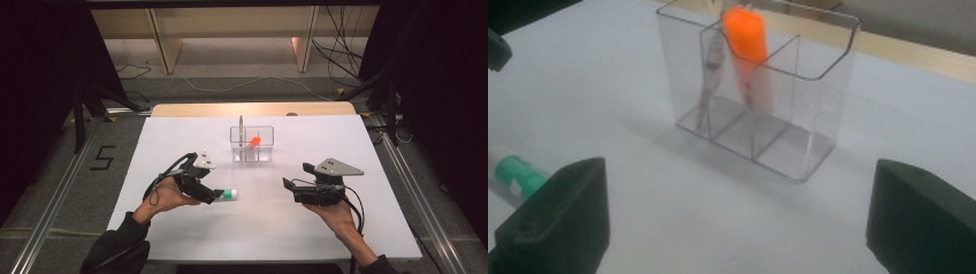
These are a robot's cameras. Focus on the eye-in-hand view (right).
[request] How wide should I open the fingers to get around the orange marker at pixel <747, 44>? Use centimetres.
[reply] About 2.2 cm.
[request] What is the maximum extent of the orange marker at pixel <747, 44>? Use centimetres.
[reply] It measures roughly 6.5 cm.
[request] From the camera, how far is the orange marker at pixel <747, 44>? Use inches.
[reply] Somewhere near 9.2 in.
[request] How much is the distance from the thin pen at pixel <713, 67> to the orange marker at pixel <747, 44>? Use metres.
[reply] approx 0.035 m
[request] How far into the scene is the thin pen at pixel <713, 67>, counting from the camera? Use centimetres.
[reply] About 26.1 cm.
